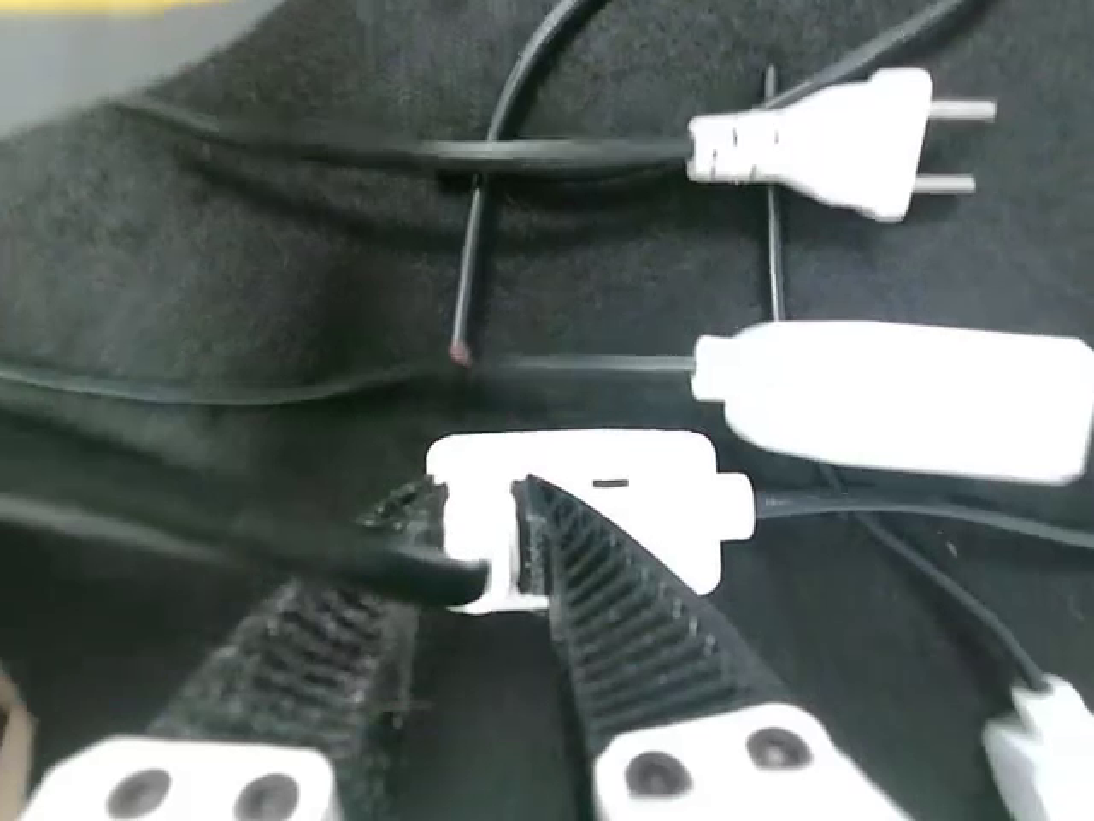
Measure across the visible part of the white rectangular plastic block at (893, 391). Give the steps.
Real size ≈ 2.3 cm
Endpoints: (887, 468), (899, 325)
Size in pixels = √((899 − 887)² + (468 − 325)²) = 144 px
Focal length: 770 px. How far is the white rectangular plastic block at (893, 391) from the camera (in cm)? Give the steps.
Depth = focal length × real size / size in pixels = 770 × 2.3 / 144 = 12.3 cm
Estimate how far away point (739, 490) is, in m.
0.130
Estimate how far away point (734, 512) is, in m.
0.129
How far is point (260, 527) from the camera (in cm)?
7.9
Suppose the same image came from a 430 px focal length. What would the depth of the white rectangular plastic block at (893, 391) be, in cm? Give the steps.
Depth = focal length × real size / size in pixels = 430 × 2.3 / 144 = 6.9 cm
